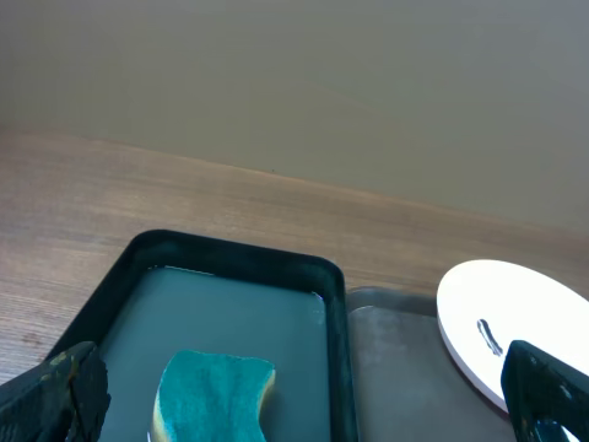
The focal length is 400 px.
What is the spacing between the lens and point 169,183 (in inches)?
21.12

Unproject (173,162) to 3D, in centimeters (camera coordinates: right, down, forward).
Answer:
(-17.9, -8.7, 59.6)

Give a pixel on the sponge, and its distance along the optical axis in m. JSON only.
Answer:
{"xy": [214, 392], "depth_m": 0.241}

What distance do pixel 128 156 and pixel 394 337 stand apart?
453 mm

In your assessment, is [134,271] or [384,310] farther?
[384,310]

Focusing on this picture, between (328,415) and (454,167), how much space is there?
45.5cm

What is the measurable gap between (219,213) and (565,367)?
446mm

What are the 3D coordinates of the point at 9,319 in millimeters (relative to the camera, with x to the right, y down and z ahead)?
(-213, 74, 300)

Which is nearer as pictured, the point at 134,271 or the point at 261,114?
the point at 134,271

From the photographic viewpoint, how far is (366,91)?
1.841 ft

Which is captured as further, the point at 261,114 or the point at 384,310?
the point at 261,114

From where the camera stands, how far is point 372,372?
314mm

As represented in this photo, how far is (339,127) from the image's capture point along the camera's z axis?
58.9 centimetres

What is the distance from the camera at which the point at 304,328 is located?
0.342 meters

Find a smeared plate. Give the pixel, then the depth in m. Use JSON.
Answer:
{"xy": [531, 325], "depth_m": 0.379}

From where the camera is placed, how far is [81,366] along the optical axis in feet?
0.286

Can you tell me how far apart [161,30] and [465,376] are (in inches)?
21.68

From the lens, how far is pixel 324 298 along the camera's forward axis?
374 mm

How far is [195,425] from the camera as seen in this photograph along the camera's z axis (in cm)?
22.0
